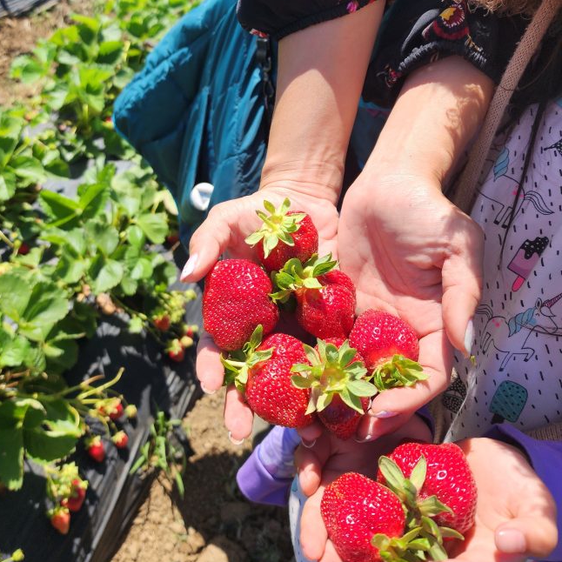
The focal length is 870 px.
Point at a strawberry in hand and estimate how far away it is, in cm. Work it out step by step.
Position in the image: (237, 303)
Edge pixels: (232, 349), (241, 260)
Size in pixels = √((241 − 232)² + (349 − 260)²) = 89 px
Real size ≈ 4.4 cm
Distance = focal length × real size / size in pixels = 870 × 4.4 / 89 = 43.0 cm
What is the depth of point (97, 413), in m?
0.603
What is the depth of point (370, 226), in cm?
44.1
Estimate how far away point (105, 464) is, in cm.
60.1
